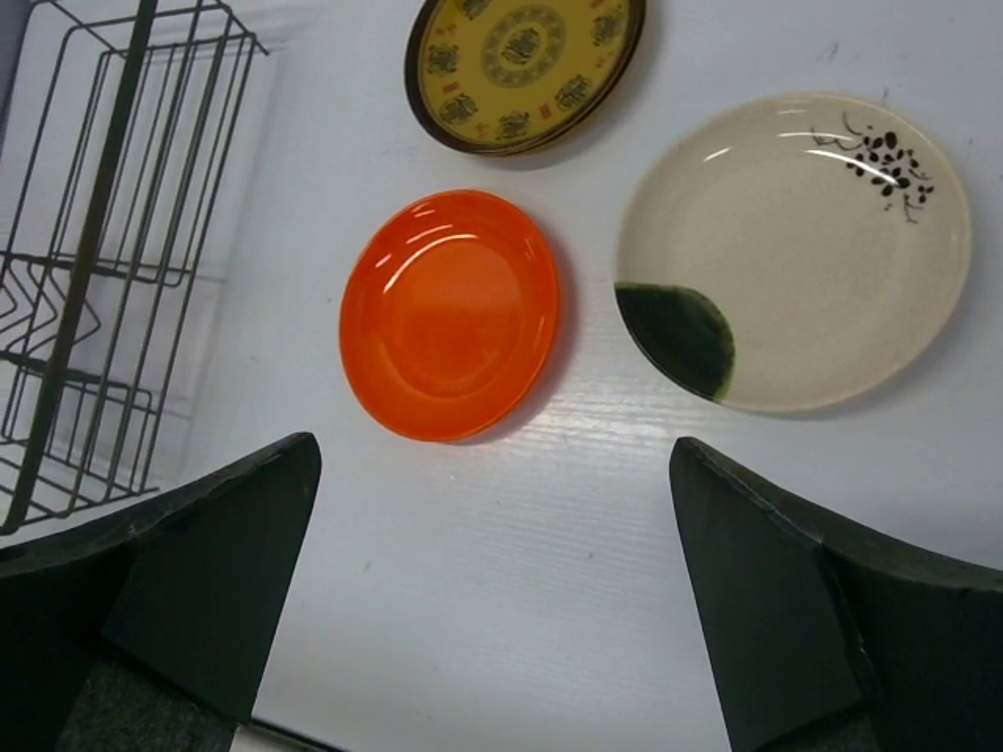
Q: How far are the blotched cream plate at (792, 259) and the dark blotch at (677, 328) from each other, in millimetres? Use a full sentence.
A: As the crow flies, the blotched cream plate at (792, 259) to the dark blotch at (677, 328) is 63 millimetres.
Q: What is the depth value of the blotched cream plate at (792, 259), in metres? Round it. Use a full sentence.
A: The camera sees the blotched cream plate at (792, 259) at a depth of 0.30 metres.
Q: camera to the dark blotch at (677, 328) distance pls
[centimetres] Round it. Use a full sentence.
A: Measured from the camera, the dark blotch at (677, 328) is 30 centimetres away.
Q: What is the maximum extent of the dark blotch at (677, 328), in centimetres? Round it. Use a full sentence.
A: The longest visible dimension of the dark blotch at (677, 328) is 7 centimetres.
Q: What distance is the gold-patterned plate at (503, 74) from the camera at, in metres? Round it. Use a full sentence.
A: The gold-patterned plate at (503, 74) sits 0.38 metres from the camera.
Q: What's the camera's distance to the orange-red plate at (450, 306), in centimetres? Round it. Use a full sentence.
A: From the viewpoint of this photo, the orange-red plate at (450, 306) is 37 centimetres away.
